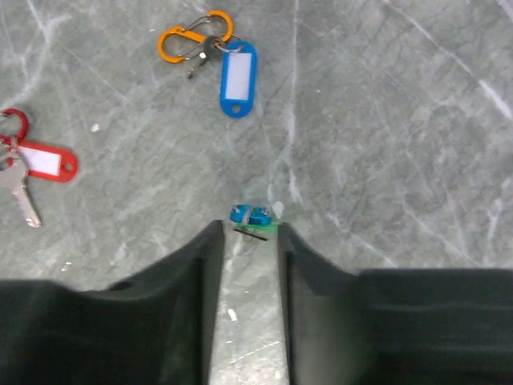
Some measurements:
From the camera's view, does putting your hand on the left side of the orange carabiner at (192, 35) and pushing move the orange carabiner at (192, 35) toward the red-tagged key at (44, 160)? No
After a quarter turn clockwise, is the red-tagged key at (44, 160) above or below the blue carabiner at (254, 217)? Above
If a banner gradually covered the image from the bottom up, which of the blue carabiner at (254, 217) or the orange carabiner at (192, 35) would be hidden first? The blue carabiner
